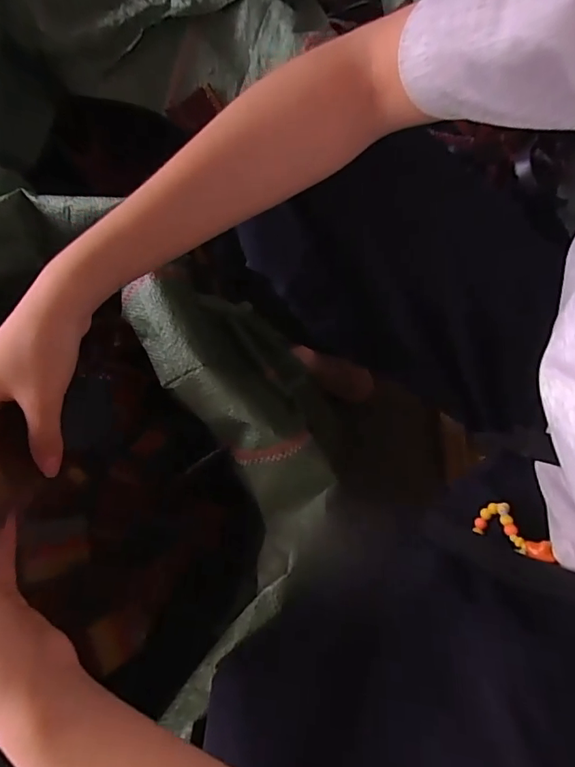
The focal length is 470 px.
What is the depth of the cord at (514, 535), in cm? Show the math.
Endpoints: (473, 521), (556, 561)
True size ≈ 7.4 cm
Size in the image = √((556 − 473)² + (561 − 521)²) = 92 px
Distance from the camera = focal length × true size / size in the image = 470 × 7.4 / 92 = 37.8 cm
